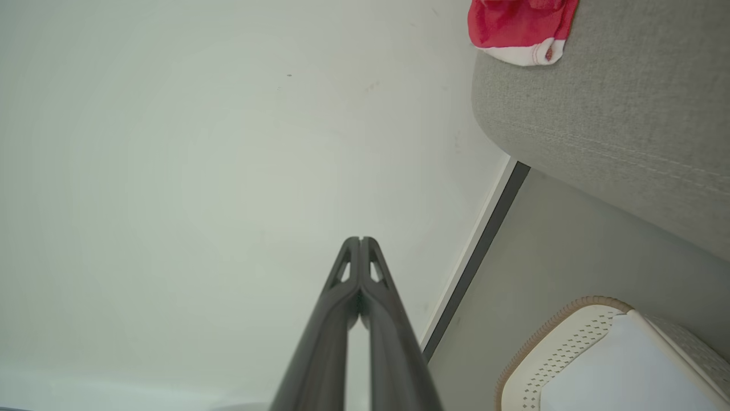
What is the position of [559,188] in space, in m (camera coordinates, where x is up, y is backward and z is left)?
(0.087, -0.602, -0.435)

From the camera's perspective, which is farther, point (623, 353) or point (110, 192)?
point (110, 192)

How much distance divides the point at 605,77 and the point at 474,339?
30.11 inches

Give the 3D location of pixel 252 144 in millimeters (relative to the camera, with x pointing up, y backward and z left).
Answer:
(183, -610, 241)

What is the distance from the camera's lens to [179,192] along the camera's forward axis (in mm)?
646

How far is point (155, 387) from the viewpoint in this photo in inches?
36.08

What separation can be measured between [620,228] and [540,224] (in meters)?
0.18

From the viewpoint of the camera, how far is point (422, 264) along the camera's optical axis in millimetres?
771

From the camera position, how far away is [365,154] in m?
0.63

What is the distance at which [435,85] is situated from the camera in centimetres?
57.7

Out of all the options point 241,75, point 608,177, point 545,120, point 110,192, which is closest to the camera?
point 608,177

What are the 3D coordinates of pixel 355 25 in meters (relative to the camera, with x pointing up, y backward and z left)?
(0.386, -0.523, 0.013)

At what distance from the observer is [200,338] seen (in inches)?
33.07

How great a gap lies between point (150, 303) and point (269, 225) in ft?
1.42

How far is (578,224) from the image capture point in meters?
0.54

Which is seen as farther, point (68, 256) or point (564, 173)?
point (68, 256)

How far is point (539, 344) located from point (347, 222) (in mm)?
464

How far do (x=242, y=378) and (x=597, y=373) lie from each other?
96.7 centimetres

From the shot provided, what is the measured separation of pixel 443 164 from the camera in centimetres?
65.2

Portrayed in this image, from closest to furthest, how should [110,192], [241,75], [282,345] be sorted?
[241,75] → [110,192] → [282,345]

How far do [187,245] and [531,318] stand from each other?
84.4 cm

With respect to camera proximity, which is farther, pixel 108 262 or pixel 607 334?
pixel 108 262

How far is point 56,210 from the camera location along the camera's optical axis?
63.8 centimetres
